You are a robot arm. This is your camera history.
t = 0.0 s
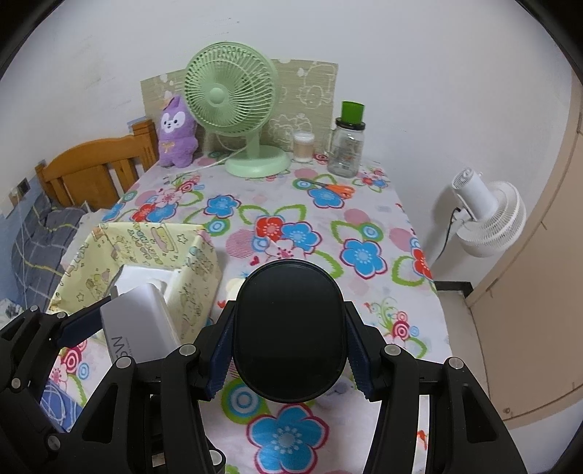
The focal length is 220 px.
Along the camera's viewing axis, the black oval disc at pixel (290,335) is 10.1 centimetres out.
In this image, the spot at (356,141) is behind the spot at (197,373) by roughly 39.6 centimetres.
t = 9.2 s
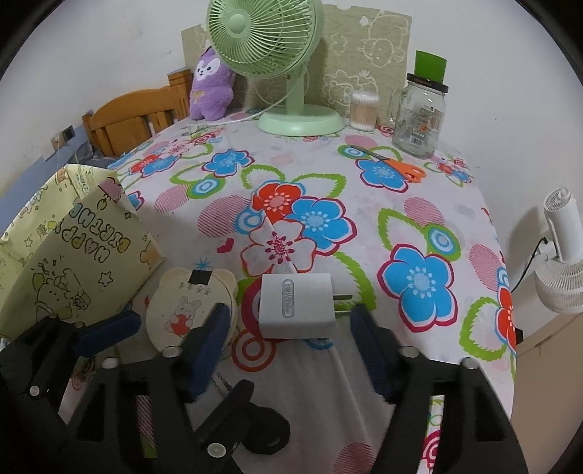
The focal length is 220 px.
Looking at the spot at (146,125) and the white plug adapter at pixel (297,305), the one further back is the spot at (146,125).
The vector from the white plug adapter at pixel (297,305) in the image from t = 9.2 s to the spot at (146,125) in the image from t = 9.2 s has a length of 93.3 centimetres.
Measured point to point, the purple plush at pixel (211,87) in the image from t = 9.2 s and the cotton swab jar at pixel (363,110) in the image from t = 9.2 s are 34.1 centimetres apart.
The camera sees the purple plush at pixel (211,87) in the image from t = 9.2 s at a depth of 39.7 centimetres.
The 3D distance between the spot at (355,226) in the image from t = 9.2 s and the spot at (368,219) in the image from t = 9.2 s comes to 1.8 centimetres.
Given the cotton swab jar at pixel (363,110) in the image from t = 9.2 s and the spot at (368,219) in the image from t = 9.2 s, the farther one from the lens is the cotton swab jar at pixel (363,110) in the image from t = 9.2 s.
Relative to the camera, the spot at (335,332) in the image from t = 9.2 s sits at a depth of 14.4 centimetres.
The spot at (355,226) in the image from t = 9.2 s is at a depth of 20.8 centimetres.
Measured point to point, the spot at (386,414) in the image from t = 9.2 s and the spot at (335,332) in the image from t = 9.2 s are 6.9 centimetres apart.
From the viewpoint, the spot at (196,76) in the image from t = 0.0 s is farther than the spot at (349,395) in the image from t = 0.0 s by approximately 9.9 centimetres.
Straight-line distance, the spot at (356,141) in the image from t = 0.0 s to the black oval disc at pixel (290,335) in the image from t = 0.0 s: 49.1 centimetres.
